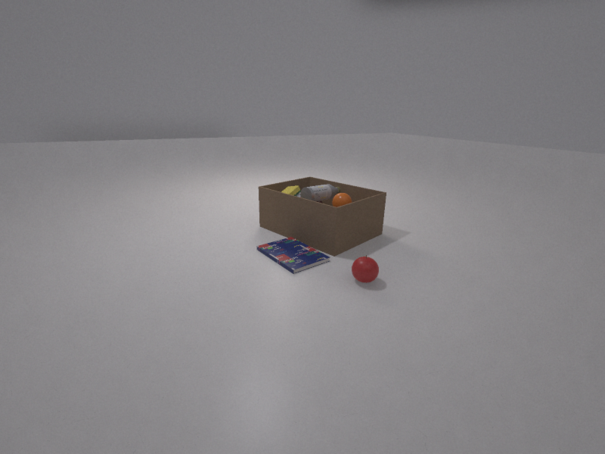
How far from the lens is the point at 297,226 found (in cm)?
117.5

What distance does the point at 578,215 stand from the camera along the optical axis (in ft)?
5.109

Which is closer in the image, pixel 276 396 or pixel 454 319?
pixel 276 396

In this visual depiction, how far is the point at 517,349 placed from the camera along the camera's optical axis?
672mm

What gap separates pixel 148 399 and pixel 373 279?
599mm

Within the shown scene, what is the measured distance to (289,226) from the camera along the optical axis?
3.963 feet

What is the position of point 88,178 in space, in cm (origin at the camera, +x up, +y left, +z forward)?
(32.2, 143.0, 215.6)

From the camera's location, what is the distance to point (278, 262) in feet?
3.342

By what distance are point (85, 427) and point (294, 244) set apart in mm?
749

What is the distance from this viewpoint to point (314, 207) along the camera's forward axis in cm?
109.0

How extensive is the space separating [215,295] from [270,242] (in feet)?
1.139

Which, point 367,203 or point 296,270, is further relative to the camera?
point 367,203

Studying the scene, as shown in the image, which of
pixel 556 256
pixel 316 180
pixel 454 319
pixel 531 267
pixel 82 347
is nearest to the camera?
pixel 82 347

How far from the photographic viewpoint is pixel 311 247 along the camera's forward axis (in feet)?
3.762

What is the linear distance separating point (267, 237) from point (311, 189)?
0.809ft

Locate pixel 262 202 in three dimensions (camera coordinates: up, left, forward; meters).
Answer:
(0.099, 0.162, 1.291)

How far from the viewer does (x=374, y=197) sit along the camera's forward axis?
3.842 ft
